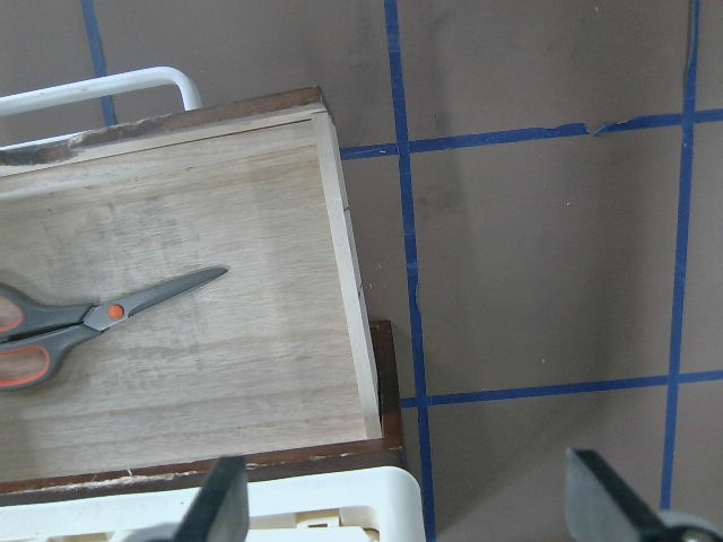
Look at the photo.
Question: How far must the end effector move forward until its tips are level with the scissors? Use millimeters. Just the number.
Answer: 192

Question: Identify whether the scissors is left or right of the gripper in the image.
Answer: left

